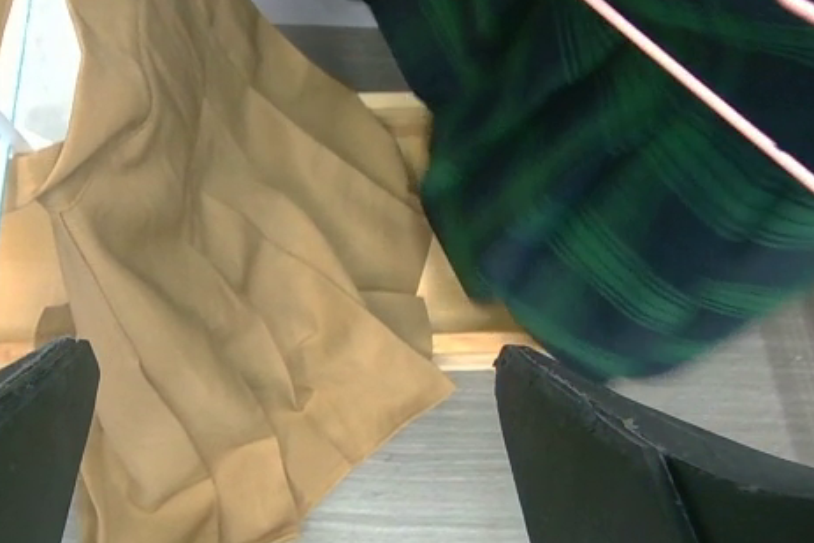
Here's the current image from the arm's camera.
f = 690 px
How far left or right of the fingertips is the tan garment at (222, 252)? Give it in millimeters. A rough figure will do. 48mm left or so.
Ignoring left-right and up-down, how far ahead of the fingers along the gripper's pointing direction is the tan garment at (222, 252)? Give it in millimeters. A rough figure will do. Approx. 196mm.
